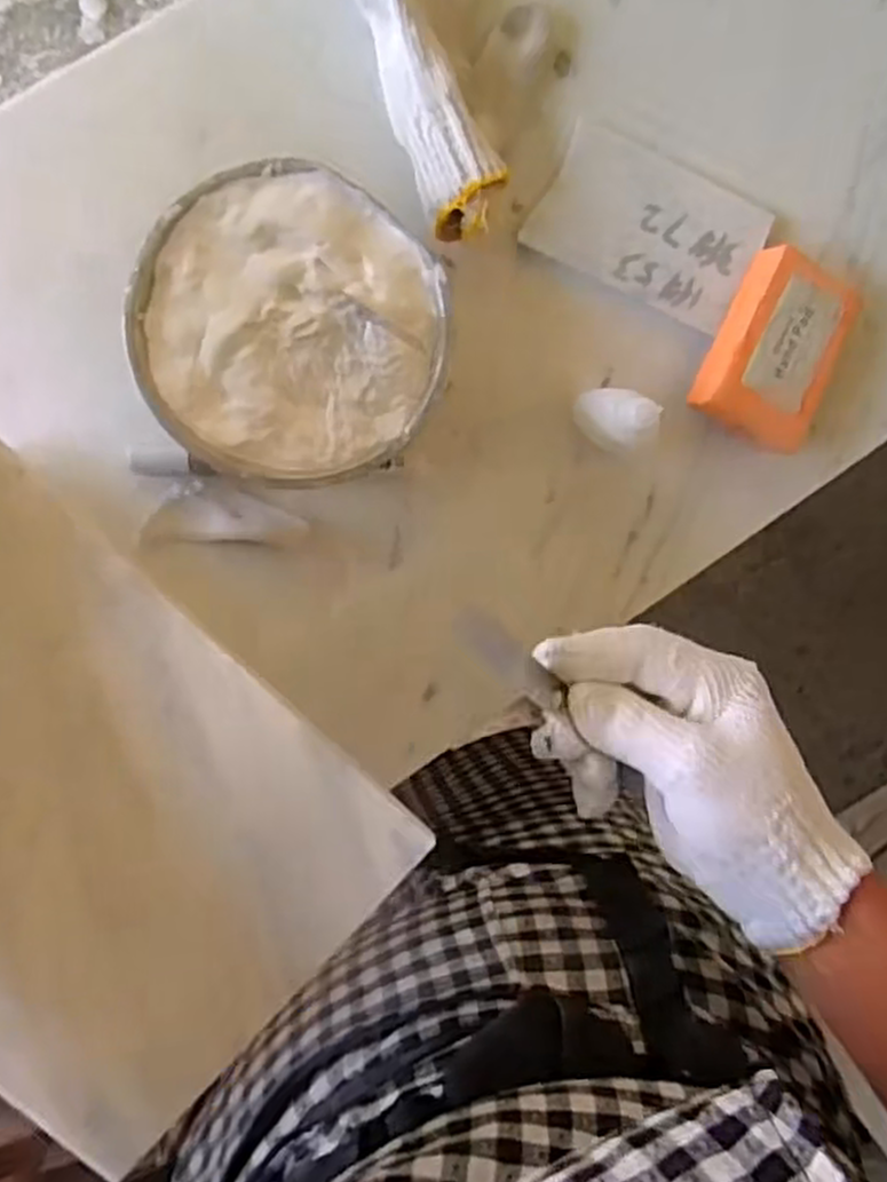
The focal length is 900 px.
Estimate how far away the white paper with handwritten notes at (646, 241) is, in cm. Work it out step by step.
Endpoints: (553, 179), (743, 277)
Real span ≈ 11.5 cm
Span in pixels = √((743 - 553)² + (277 - 179)²) = 214 px
Distance from the camera = focal length × real span / span in pixels = 900 × 11.5 / 214 = 48.4 cm
